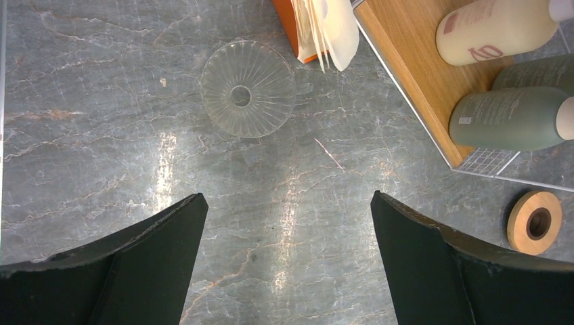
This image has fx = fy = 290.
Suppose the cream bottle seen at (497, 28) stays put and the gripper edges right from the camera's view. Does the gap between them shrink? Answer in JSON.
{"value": "yes"}
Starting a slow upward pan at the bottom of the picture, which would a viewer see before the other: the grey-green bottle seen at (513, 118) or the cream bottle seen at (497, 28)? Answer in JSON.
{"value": "the grey-green bottle"}
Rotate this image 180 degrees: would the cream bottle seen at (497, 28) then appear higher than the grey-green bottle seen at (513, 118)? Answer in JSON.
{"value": "no"}
